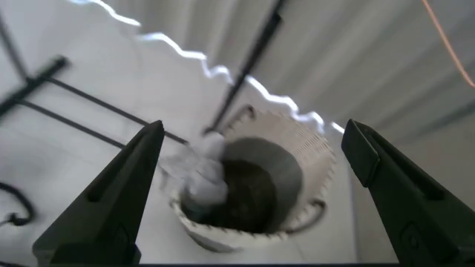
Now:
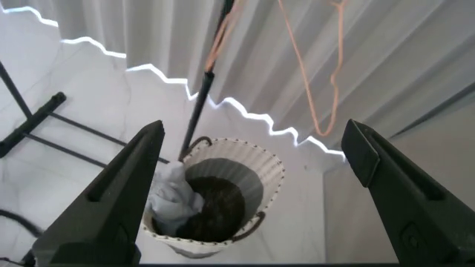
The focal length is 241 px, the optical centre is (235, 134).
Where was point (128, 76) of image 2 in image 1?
[137, 43]
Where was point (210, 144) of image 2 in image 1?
[252, 118]
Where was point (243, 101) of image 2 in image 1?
[264, 82]
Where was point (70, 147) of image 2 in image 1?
[73, 119]
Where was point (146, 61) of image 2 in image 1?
[158, 30]
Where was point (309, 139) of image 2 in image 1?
[333, 125]
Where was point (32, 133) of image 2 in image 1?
[27, 99]
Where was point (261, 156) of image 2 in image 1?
[304, 136]
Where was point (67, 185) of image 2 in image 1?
[69, 163]
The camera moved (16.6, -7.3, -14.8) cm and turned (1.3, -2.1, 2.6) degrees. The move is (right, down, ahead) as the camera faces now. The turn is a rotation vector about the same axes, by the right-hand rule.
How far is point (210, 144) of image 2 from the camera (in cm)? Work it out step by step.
In image 1: (252, 118)
Lens distortion: small
Without the rotation = (252, 118) rotated by (-1.3, 2.1, -2.6) degrees = (260, 122)
Disparity in x = 260 - 210 = 50 px
Pixels from centre = 260 - 235 = 25 px
Depth = (focal length * move right - pixels from centre * move ahead) / disparity = (241 * 16.6 - 25 * (-14.8)) / 50 = (4000.6 - (-370)) / 50 = 4370.6 / 50 = 87.4 cm
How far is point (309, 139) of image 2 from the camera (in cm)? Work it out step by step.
In image 1: (333, 125)
Lens distortion: small
Without the rotation = (333, 125) rotated by (-1.3, 2.1, -2.6) degrees = (343, 126)
Disparity in x = 343 - 309 = 34 px
Pixels from centre = 343 - 235 = 108 px
Depth = (focal length * move right - pixels from centre * move ahead) / disparity = (241 * 16.6 - 108 * (-14.8)) / 34 = (4000.6 - (-1598.4)) / 34 = 5599 / 34 = 164.7 cm
